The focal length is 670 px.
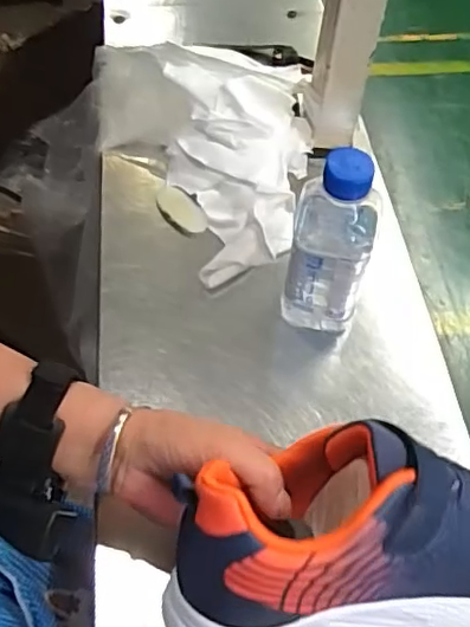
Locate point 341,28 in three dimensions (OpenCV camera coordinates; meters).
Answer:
(0.087, -0.232, 0.527)

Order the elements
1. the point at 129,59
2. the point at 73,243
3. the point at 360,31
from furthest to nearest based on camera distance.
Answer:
the point at 73,243 > the point at 129,59 > the point at 360,31

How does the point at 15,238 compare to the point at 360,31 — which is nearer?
the point at 360,31

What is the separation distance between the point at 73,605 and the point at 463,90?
0.65 m

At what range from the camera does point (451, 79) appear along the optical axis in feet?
2.51

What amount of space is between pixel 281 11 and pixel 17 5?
1378 mm

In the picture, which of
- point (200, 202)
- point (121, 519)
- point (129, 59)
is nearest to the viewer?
point (121, 519)

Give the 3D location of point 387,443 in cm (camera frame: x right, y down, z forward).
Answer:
(7.7, 6.5, 34.3)

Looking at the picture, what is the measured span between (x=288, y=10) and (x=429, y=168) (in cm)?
27.1

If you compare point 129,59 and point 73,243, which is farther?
point 73,243

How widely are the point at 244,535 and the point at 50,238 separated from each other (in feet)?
1.84

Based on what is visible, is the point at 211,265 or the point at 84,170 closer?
the point at 211,265

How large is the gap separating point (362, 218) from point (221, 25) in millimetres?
457

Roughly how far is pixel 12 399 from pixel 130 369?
5.88 inches

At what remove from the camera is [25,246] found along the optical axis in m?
0.81

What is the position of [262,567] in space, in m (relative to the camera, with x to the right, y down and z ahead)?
(0.012, 0.117, 0.320)

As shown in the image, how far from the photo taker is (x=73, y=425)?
14.85 inches

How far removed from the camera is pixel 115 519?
0.47m

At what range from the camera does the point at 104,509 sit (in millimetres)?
472

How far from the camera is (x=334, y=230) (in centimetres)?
49.6

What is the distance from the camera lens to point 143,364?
0.52 metres

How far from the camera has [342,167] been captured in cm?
41.7

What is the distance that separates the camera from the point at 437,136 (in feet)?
2.32
